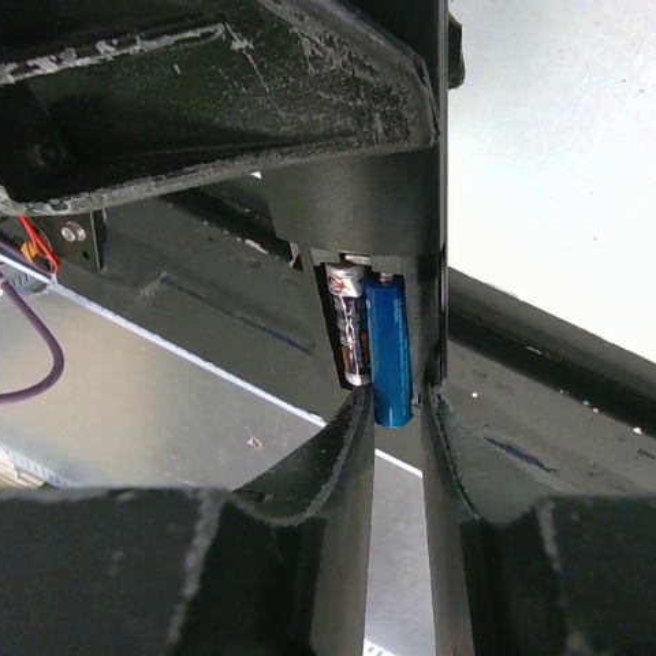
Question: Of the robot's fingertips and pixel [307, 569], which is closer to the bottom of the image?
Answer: pixel [307, 569]

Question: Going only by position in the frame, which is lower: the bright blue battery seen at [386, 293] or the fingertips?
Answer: the fingertips

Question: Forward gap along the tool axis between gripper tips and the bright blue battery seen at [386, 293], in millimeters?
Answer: 6

